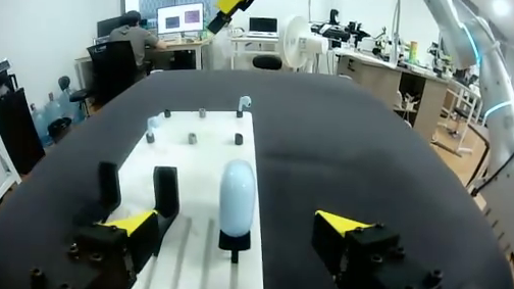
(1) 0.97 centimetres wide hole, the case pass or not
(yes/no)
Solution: No.
